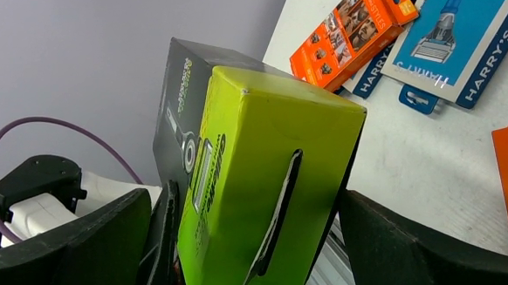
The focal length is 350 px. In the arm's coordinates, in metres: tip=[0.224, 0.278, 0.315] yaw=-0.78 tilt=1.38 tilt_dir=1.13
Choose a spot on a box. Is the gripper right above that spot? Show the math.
Box: pixel (470, 3)
Going straight down, the gripper lands at: (238, 189)
Offset right in the image ≈ 0.001 m
Offset up in the image ≈ 0.226 m
Image right, in the arm's axes = (cos(yaw), sin(yaw)) = (cos(-0.78), sin(-0.78)) = (0.711, -0.703)
Image up, in the arm's axes = (-sin(yaw), cos(yaw)) = (0.703, 0.711)
Move = offset right × image right + offset up × image up = 0.001 × (0.711, -0.703) + 0.226 × (0.703, 0.711) = (0.160, 0.160) m
New position = tip + move = (0.224, 0.278) + (0.160, 0.160) = (0.384, 0.438) m
Length of the move = √(0.160² + 0.160²) = 0.226 m
Lined up (within 0.02 m)? 0.226 ≥ 0.02, so no
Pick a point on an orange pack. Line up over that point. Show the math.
Orange pack: pixel (367, 20)
Going straight down, the gripper lands at: (238, 189)
Offset right in the image ≈ -0.104 m (as if seen from straight overhead; perspective puts the point's pixel right of the landing spot)
Offset up in the image ≈ 0.261 m
Image right, in the arm's axes = (cos(yaw), sin(yaw)) = (cos(-0.78), sin(-0.78)) = (0.711, -0.703)
Image up, in the arm's axes = (-sin(yaw), cos(yaw)) = (0.703, 0.711)
Move = offset right × image right + offset up × image up = -0.104 × (0.711, -0.703) + 0.261 × (0.703, 0.711) = (0.110, 0.259) m
New position = tip + move = (0.224, 0.278) + (0.110, 0.259) = (0.334, 0.537) m
Length of the move = √(0.110² + 0.259²) = 0.281 m
Lined up before the move (within 0.02 m)? 0.281 ≥ 0.02, so no
